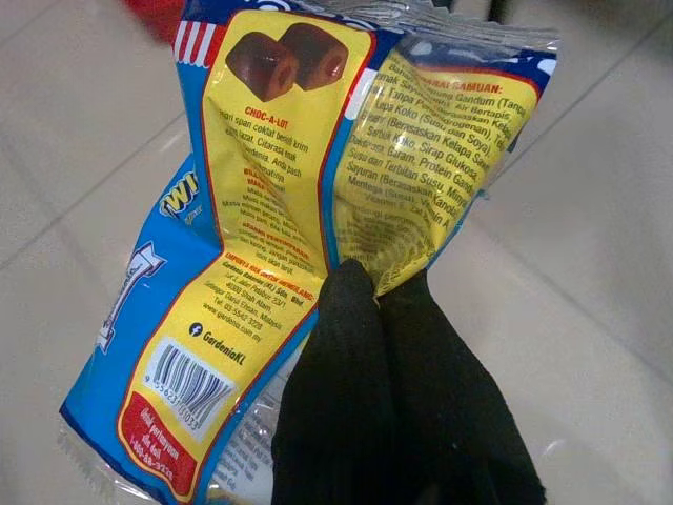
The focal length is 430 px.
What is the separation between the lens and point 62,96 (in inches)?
33.85

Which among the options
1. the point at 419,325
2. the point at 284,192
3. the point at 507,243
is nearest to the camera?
the point at 419,325

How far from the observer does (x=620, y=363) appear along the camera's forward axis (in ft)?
1.950

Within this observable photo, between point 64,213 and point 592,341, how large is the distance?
3.008 ft

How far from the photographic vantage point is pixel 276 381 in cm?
10.9

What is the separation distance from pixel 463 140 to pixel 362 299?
0.116 feet

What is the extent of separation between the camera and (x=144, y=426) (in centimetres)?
11.7

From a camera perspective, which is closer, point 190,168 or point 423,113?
point 423,113

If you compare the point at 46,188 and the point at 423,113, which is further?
the point at 46,188

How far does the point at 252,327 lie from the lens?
0.375 feet

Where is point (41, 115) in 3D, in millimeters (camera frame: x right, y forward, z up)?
(-610, 858, 288)

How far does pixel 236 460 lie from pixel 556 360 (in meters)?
0.608

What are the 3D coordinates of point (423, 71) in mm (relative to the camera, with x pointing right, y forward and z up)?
(16, 85, 37)

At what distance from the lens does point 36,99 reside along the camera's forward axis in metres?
0.872

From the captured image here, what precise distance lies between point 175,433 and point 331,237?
0.224 ft

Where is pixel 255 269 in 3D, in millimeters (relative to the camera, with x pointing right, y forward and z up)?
(-25, 123, -4)

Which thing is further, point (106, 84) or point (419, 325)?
point (106, 84)

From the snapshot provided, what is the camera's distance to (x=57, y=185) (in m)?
0.808

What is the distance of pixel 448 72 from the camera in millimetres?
83

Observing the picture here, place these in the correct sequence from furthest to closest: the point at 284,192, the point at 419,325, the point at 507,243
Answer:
1. the point at 507,243
2. the point at 284,192
3. the point at 419,325

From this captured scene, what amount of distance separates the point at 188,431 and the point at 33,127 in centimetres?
99.4

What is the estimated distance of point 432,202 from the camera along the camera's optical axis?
3.22 inches

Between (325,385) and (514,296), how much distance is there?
0.639 meters
